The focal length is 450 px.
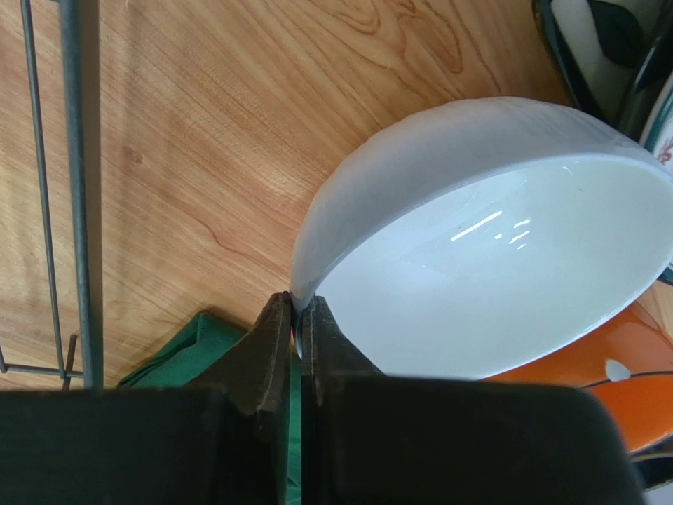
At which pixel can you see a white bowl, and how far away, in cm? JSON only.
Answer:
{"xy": [484, 273], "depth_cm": 18.8}

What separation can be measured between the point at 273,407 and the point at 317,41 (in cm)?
13.9

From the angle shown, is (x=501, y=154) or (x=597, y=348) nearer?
(x=501, y=154)

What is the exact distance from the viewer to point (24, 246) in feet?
0.660

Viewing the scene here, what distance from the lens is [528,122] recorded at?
0.382 ft

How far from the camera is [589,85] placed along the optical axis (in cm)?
17.0

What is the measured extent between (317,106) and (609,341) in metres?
0.155

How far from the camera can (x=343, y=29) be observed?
0.160 m

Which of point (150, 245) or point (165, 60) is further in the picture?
point (150, 245)

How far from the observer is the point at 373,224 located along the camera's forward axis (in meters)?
0.109

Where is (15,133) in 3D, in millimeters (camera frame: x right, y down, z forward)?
(-126, -47, 165)

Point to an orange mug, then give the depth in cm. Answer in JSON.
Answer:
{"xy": [631, 368], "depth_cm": 18.5}

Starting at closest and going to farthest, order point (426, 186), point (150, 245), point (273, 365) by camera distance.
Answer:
point (273, 365) < point (426, 186) < point (150, 245)

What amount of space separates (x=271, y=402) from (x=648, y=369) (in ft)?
0.584

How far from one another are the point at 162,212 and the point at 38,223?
5.7 cm

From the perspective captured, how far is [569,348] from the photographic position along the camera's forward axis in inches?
7.84

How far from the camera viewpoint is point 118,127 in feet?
0.559

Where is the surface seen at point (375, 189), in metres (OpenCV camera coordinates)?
(0.010, -0.016, 0.116)

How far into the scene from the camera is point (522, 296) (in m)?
0.186

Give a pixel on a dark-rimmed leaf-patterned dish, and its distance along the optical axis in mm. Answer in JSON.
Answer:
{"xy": [601, 31], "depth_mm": 159}
